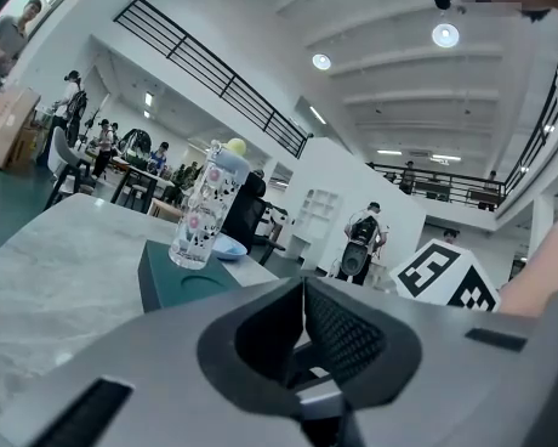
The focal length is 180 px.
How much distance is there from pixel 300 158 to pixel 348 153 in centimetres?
170.5

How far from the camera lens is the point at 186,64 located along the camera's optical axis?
2.94m

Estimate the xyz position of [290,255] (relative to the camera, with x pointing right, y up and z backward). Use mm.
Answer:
(270, -781, -4473)

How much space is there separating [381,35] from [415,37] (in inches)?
34.46

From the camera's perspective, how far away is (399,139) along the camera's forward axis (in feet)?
19.82

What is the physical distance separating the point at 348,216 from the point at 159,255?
4.06 meters

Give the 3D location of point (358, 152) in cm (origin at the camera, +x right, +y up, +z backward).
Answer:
(375.3, 331.0, -769.5)

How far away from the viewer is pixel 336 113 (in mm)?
5989

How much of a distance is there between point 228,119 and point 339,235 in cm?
375.2

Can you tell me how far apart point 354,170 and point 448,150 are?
5.09m

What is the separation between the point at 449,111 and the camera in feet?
11.55

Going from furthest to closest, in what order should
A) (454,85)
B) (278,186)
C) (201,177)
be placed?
(278,186) → (454,85) → (201,177)

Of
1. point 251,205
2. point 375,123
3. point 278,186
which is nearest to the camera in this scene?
point 251,205

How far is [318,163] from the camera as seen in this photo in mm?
4973

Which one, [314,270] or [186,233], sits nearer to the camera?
[186,233]

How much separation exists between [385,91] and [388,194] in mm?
3922

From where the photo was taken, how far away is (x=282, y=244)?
4427 mm

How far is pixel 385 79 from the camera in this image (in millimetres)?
3905

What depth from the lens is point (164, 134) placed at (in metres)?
6.17

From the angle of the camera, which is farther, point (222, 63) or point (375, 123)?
point (375, 123)

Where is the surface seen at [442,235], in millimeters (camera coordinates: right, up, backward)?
(4618, -533, -4126)

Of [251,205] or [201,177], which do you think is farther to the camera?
[251,205]

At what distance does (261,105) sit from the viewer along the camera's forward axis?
169.50 inches
